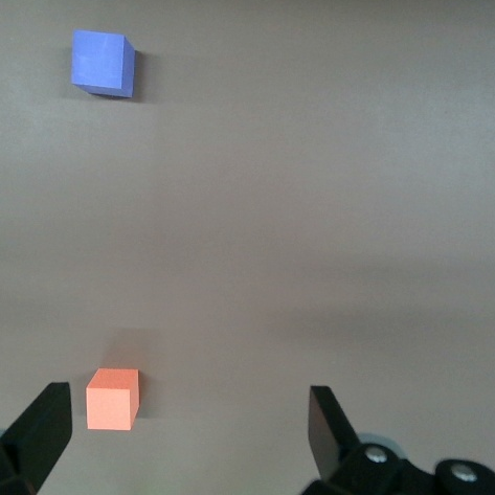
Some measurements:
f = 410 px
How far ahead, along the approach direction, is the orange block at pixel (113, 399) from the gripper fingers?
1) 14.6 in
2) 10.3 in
1)
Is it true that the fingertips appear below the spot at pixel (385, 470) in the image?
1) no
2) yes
1)
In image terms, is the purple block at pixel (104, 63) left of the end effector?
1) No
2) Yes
2)
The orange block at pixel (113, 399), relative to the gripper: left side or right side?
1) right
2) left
2)
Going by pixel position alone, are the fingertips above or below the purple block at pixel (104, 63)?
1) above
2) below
2)
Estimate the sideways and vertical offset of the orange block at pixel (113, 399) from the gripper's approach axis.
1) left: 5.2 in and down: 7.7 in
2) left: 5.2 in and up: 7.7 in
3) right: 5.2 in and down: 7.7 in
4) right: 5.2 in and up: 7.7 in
1)
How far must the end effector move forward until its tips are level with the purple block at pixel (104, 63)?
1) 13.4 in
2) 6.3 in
1)
